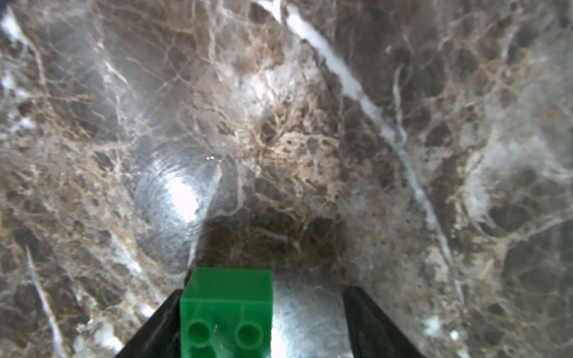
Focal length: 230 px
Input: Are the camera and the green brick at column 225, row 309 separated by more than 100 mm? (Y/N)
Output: N
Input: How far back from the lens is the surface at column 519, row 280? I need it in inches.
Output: 4 in
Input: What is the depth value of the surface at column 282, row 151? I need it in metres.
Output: 0.09 m
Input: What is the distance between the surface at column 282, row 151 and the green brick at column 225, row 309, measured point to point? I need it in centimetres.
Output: 5 cm
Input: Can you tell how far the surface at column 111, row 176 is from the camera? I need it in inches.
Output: 3 in
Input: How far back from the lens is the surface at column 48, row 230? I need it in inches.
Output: 3 in
